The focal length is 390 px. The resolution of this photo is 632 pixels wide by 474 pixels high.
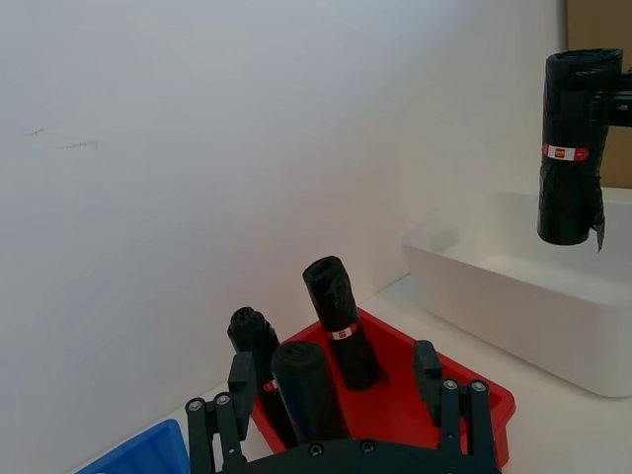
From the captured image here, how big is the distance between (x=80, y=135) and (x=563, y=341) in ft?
1.739

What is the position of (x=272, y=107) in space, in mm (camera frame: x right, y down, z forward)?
(-60, -164, 512)

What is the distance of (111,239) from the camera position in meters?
0.444

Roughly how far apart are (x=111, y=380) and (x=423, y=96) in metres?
0.604

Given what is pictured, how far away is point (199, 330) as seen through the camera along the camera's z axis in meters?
0.513

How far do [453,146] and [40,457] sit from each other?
732mm

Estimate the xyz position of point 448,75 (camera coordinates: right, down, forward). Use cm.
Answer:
(22.0, -26.2, 64.9)

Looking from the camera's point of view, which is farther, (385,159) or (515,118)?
(515,118)

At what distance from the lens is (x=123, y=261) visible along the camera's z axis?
45.4cm

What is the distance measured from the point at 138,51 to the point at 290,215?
269mm

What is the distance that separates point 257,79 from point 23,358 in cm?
42.0

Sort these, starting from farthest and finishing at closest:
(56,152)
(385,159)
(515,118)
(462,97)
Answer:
(515,118) → (462,97) → (385,159) → (56,152)

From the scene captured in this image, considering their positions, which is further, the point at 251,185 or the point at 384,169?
the point at 384,169

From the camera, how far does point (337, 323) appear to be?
0.411 meters

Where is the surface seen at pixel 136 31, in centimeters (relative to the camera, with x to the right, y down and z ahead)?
(-19.9, -22.0, 42.3)

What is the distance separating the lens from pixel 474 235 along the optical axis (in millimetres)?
612

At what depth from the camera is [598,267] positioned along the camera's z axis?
497 mm

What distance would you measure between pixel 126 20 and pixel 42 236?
25.0 cm

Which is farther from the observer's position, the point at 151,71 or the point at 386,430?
the point at 151,71

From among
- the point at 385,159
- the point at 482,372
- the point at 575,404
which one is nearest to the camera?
the point at 575,404

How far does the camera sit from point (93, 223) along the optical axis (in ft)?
1.419

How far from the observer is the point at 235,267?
523 millimetres

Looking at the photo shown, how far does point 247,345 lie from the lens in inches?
14.02
